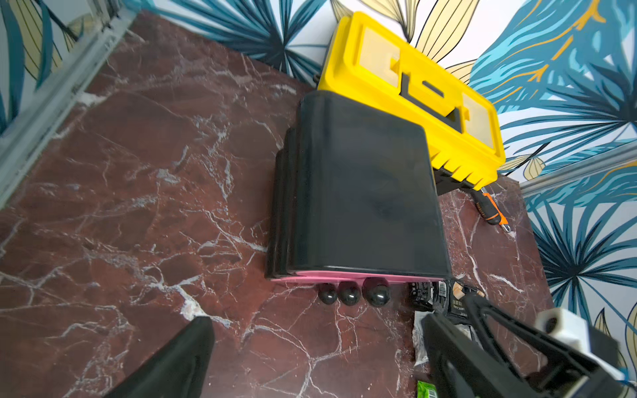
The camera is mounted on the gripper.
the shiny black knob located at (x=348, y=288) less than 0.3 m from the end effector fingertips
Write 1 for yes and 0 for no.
1

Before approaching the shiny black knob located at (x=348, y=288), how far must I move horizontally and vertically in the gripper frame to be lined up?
0.039 m to the right, 0.135 m down

